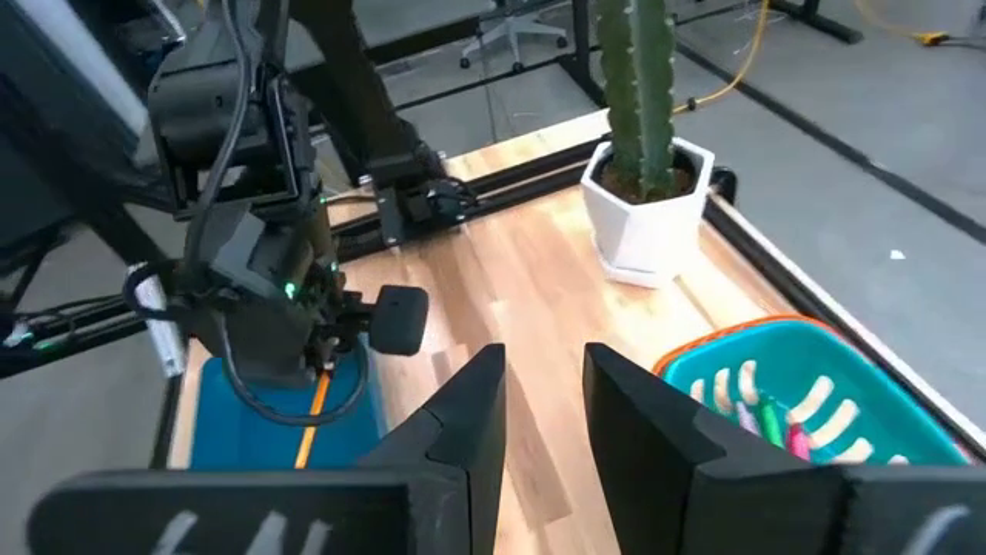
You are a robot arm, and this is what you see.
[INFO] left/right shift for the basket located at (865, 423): Right: 11.5 in.
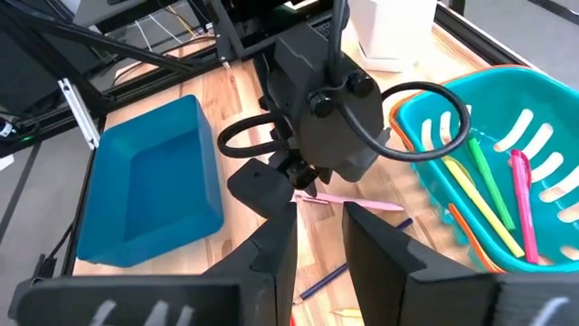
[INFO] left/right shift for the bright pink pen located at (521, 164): Right: 10.2 in.
